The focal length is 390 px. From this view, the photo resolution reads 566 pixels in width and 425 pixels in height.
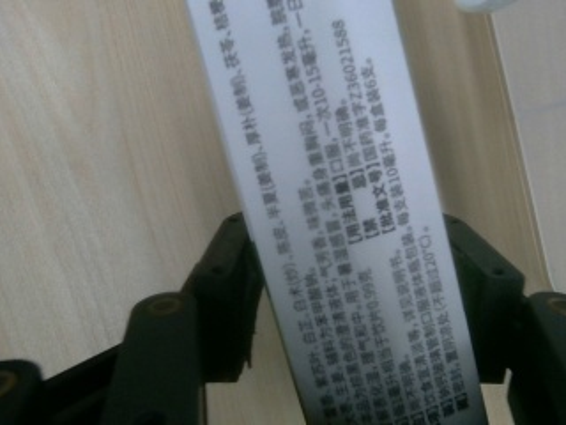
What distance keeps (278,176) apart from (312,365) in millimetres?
41

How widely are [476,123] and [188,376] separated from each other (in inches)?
5.57

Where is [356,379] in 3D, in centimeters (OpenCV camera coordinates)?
(1.6, 3.6, 8.3)

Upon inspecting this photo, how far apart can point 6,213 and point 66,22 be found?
2.89 inches

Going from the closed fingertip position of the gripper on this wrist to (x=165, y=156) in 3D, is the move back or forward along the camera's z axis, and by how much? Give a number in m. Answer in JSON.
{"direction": "forward", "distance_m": 0.035}

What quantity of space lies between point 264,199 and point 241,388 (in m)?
0.12

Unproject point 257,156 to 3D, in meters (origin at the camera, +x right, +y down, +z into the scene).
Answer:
(-0.004, -0.009, 0.061)

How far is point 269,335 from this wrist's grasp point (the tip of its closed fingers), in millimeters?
66

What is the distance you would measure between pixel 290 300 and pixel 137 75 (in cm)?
10.8

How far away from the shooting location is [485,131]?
0.15 metres

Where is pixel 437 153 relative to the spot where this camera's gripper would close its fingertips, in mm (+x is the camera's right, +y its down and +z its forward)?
(46, -30, 36)

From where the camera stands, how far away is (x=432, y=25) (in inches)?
5.57

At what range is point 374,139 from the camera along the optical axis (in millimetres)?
76

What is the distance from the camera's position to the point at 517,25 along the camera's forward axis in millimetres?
140

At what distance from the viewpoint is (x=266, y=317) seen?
0.513 ft

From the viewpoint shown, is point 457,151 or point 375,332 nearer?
point 375,332

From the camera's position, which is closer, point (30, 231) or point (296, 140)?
point (296, 140)

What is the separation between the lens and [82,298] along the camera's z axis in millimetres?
154

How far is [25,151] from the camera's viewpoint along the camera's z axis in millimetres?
145

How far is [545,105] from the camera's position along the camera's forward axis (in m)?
0.14

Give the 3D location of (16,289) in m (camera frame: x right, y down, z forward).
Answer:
(-0.102, 0.030, 0.152)

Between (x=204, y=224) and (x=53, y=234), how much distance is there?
0.06 m

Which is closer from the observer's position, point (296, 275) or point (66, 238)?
point (296, 275)

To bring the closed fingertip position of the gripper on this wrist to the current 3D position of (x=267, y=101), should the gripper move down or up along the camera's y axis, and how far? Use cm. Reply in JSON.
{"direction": "up", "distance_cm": 2.3}

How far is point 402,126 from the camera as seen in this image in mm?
77
